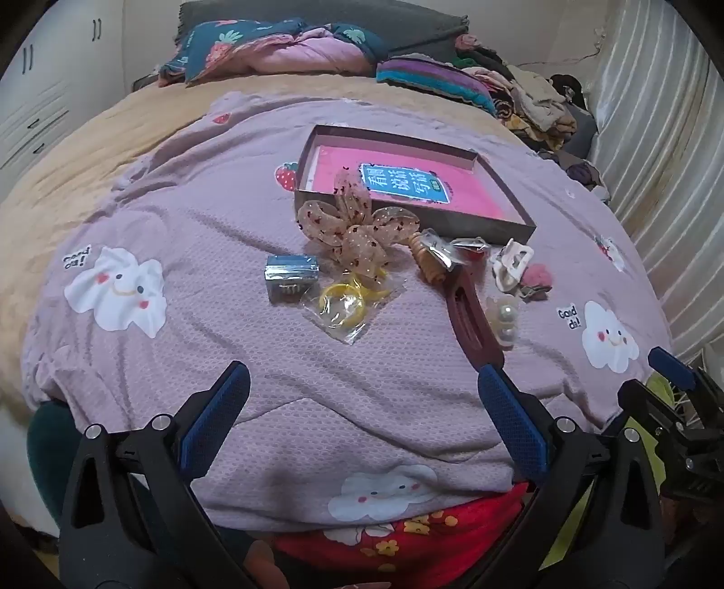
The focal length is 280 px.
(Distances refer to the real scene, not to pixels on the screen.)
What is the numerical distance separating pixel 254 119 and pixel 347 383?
0.543m

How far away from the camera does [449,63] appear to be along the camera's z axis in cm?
151.1

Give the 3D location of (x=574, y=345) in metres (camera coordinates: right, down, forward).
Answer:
(0.247, 0.066, 0.249)

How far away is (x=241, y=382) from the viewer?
0.321 ft

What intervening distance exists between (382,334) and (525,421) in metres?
0.157

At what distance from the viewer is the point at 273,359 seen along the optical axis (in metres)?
0.191

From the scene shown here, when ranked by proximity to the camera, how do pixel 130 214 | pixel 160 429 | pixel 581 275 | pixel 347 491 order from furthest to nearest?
pixel 581 275 → pixel 130 214 → pixel 347 491 → pixel 160 429

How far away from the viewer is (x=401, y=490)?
0.618ft

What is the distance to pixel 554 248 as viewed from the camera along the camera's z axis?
1.178 feet

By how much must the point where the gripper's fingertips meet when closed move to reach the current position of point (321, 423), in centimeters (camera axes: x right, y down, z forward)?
(-2.7, 5.6, 4.1)

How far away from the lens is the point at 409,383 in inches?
7.72

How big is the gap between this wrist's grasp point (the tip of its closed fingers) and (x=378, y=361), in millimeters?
77

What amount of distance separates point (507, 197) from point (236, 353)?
1.366 feet

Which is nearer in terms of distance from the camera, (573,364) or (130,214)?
(573,364)

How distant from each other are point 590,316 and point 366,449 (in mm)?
334

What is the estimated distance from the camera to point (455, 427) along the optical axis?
0.610 ft

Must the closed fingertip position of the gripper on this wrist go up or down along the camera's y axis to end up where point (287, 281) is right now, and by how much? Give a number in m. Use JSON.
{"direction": "up", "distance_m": 0.041}

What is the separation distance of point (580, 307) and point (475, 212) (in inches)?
7.98

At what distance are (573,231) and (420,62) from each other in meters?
1.118

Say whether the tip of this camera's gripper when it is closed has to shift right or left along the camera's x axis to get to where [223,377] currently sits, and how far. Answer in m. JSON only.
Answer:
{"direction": "left", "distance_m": 0.051}

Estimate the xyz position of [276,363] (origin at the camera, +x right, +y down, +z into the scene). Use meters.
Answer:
(-0.062, 0.053, 0.190)

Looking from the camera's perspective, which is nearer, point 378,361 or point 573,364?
point 378,361

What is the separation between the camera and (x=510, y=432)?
75 mm

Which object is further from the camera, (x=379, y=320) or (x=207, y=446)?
(x=379, y=320)

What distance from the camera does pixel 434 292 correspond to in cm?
25.9

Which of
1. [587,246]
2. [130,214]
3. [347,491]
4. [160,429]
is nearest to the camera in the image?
[160,429]

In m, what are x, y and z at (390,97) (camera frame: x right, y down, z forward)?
(0.103, -0.681, 0.818)
